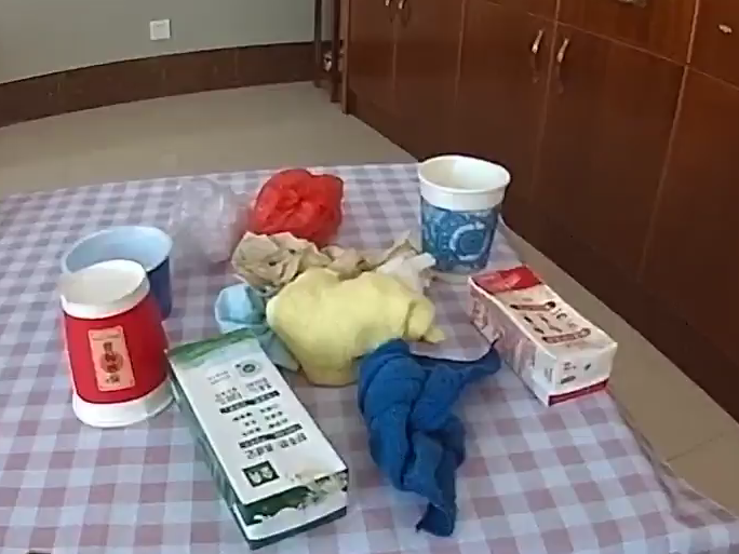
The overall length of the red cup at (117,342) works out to 9.7 cm.
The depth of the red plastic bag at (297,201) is 51.8 cm.
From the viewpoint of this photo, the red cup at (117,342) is 35.6 cm away.
